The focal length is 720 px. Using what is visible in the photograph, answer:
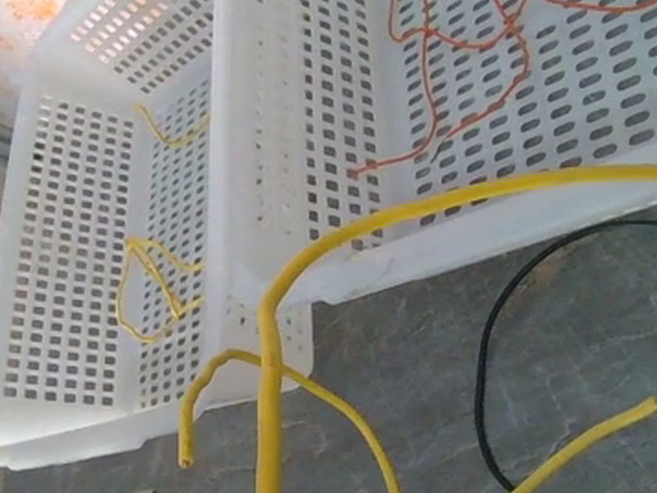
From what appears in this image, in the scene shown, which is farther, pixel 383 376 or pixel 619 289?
pixel 383 376

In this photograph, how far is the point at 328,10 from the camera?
429 millimetres

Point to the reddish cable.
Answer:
(508, 24)

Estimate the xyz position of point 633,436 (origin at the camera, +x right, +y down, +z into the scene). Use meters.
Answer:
(0.123, 0.077, 0.295)

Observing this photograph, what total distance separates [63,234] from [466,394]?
34.4 cm

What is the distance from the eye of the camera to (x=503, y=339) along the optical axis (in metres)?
0.345

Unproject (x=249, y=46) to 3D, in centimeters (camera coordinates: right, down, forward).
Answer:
(-4.2, -10.4, 38.0)

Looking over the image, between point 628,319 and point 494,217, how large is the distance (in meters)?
0.106

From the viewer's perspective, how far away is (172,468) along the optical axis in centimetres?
48.1

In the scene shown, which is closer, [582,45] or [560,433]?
[560,433]

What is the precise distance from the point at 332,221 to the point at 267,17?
4.67 inches

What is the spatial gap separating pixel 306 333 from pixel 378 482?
0.090m

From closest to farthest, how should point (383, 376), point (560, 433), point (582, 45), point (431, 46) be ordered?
point (560, 433), point (582, 45), point (383, 376), point (431, 46)

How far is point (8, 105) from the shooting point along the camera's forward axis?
2.557ft

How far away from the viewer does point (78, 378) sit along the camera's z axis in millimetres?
511

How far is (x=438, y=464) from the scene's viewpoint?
0.348 meters

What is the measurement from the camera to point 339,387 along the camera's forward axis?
0.403 meters

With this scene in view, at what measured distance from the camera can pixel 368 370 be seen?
39.3 centimetres
